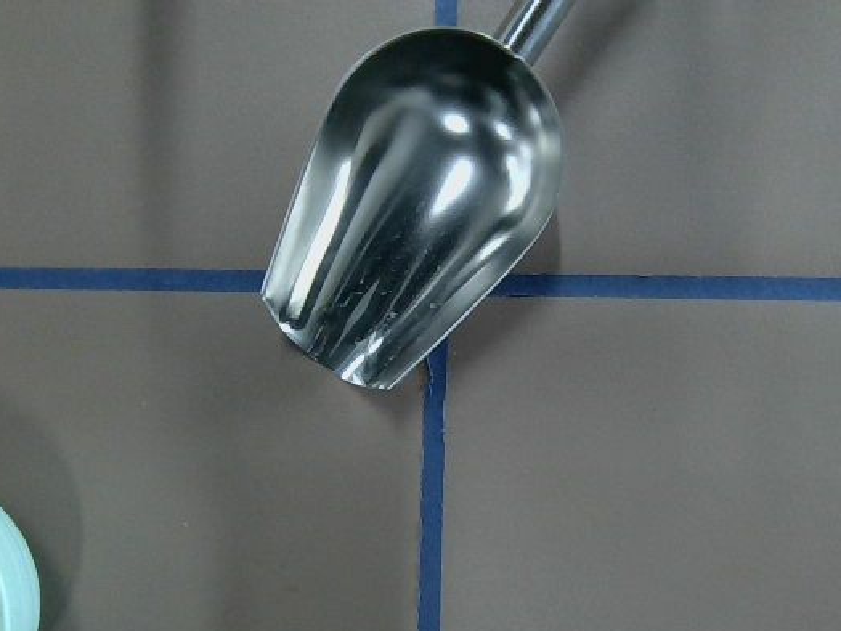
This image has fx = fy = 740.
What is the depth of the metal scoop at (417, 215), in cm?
29.4
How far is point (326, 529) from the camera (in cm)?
33.5
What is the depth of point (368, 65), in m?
0.286
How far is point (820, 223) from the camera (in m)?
0.316
